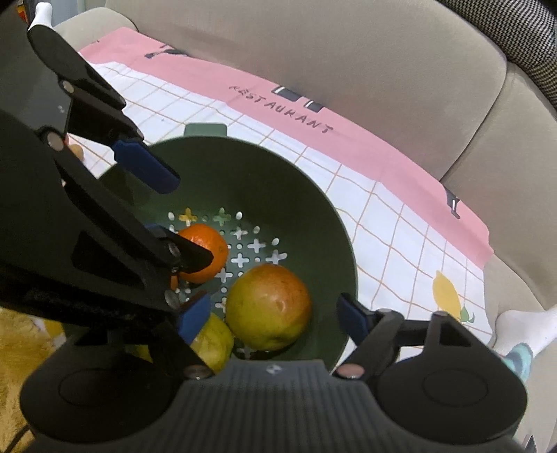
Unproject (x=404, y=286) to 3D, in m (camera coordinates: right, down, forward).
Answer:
(0.143, 0.056, 0.258)

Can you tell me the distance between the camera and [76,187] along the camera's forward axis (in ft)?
0.19

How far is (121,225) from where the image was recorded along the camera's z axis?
70mm

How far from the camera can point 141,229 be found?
7.9cm

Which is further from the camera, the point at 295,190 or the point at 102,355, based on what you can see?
the point at 295,190

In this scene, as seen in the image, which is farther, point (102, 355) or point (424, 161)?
point (424, 161)

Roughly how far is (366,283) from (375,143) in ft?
0.71

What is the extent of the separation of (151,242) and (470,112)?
44.2 cm

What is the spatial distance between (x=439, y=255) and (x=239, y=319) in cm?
26.8

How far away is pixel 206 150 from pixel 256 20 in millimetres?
339

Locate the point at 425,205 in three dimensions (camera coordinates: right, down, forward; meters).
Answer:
(0.204, -0.040, 0.310)

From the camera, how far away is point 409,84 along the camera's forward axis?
1.006ft

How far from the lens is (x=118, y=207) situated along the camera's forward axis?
7.2 cm

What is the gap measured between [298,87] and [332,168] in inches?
7.18

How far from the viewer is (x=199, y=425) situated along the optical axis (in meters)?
0.04

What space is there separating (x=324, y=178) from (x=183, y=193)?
16.2 centimetres

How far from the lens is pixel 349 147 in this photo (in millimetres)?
327

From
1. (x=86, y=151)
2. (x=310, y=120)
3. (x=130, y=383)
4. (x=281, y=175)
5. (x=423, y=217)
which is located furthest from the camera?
(x=310, y=120)

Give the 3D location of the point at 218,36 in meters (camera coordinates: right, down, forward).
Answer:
(-0.104, -0.369, 0.374)

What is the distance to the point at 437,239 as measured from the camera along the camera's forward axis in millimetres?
299

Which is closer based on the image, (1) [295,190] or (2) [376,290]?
(1) [295,190]

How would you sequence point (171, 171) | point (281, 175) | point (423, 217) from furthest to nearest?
point (423, 217)
point (281, 175)
point (171, 171)

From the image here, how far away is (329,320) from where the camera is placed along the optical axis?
16.3 centimetres
